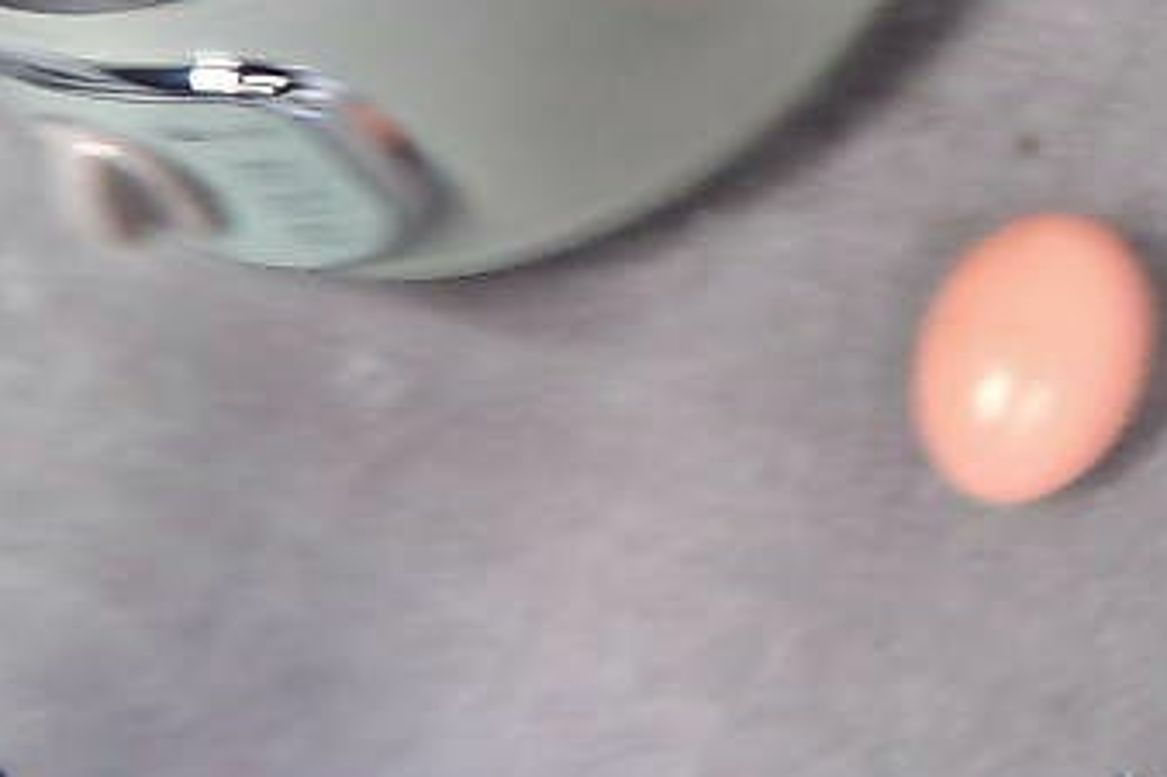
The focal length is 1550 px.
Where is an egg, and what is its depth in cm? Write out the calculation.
Location: (1037, 336)
Opposite edges: (966, 490), (1100, 222)
Size in the image = sqrt((1100 - 966)^2 + (490 - 222)^2) = 300 px
Physical size ≈ 5.8 cm
Depth = focal length * physical size / size in the image = 1550 * 5.8 / 300 = 30.0 cm
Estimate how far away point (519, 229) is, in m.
0.340
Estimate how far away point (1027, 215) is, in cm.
34.1
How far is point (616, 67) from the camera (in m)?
0.304
